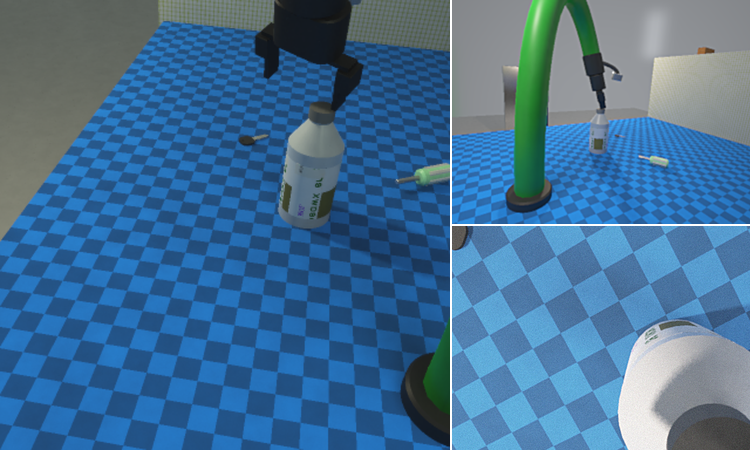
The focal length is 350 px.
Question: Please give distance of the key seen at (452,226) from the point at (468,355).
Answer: Approx. 9.2 centimetres.

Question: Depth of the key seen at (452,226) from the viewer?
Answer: Approx. 25.4 centimetres.

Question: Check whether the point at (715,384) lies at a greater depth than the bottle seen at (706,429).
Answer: Yes.

